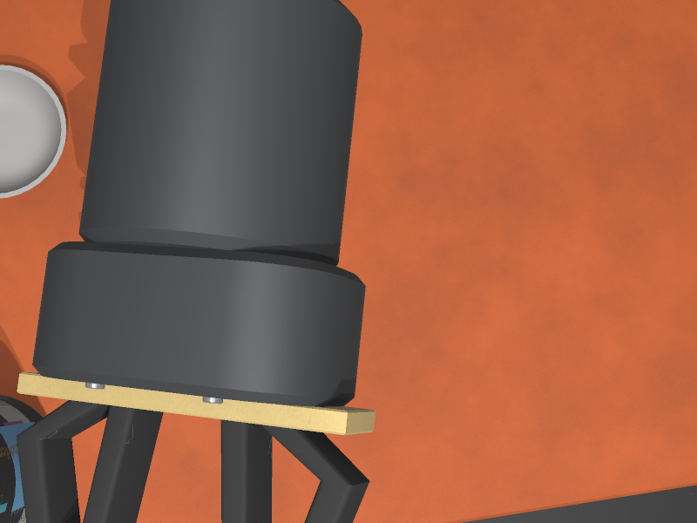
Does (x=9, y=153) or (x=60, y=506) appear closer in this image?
(x=60, y=506)

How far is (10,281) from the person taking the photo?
1.850 feet

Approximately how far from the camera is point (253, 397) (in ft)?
0.727

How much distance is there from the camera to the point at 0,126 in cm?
57.2

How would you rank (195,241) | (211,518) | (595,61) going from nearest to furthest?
(195,241) → (211,518) → (595,61)

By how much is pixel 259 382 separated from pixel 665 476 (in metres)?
0.420

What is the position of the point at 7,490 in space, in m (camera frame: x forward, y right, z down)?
(0.445, -0.163, 0.109)

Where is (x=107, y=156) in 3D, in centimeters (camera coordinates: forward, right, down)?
(23.7, -6.1, -2.7)

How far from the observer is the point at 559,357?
0.574 meters

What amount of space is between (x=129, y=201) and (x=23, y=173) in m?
0.370

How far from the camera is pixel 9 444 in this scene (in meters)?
0.464

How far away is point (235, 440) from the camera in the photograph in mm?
239

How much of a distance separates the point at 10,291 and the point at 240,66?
38.4cm

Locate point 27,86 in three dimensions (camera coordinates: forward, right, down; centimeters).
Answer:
(56.6, -19.5, -10.6)

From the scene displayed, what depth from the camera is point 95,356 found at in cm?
23.3

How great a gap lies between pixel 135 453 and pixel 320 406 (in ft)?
0.191

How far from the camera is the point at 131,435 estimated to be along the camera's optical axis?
0.828ft

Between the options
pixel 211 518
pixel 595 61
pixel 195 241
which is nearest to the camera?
pixel 195 241

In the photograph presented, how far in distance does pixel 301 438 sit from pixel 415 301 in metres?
0.344

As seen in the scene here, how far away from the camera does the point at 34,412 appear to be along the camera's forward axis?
0.542m

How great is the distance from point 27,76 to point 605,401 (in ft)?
1.322

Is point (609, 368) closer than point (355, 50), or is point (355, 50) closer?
point (355, 50)
